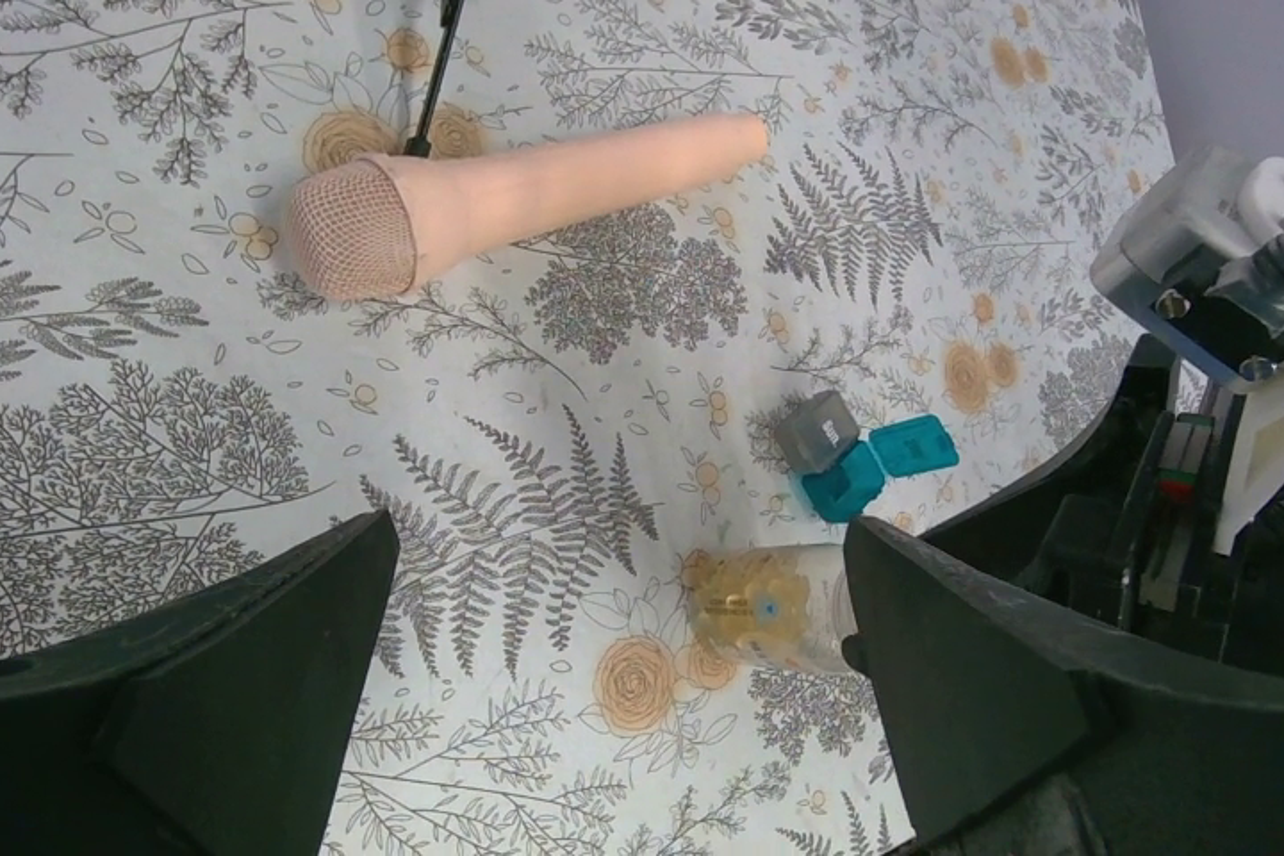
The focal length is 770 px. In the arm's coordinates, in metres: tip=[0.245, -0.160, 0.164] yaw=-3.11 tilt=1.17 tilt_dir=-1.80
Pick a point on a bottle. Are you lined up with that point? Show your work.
Bottle: pixel (758, 609)
Where the gripper would land if lowered vertically: (402, 568)
Gap right in the picture ~ 0.123 m
Gap up in the picture ~ -0.014 m
Picture right, in the arm's axes = (cos(yaw), sin(yaw)) = (cos(-3.11), sin(-3.11)) = (-1.000, -0.032)
Picture up, in the arm's axes = (-sin(yaw), cos(yaw)) = (0.032, -1.000)
Move = gap right * picture right + gap up * picture up = 0.123 * (-1.000, -0.032) + (-0.014) * (0.032, -1.000) = (-0.123, 0.010) m
New position = tip + move = (0.245, -0.160) + (-0.123, 0.010) = (0.122, -0.150) m
Distance to move = sqrt((-0.123)**2 + 0.010**2) = 0.123 m
Lined up (within 0.02 m)? 0.123 >= 0.02, so no
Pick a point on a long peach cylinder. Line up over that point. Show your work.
Long peach cylinder: pixel (510, 181)
Where the gripper would land if lowered vertically: (402, 568)
Gap right in the picture ~ 0.020 m
Gap up in the picture ~ 0.141 m
Picture right, in the arm's axes = (cos(yaw), sin(yaw)) = (cos(-3.11), sin(-3.11)) = (-1.000, -0.032)
Picture up, in the arm's axes = (-sin(yaw), cos(yaw)) = (0.032, -1.000)
Move = gap right * picture right + gap up * picture up = 0.020 * (-1.000, -0.032) + 0.141 * (0.032, -1.000) = (-0.015, -0.142) m
New position = tip + move = (0.245, -0.160) + (-0.015, -0.142) = (0.230, -0.302) m
Distance to move = sqrt((-0.015)**2 + (-0.142)**2) = 0.143 m
Lined up before moving (within 0.02 m)? 0.143 >= 0.02, so no
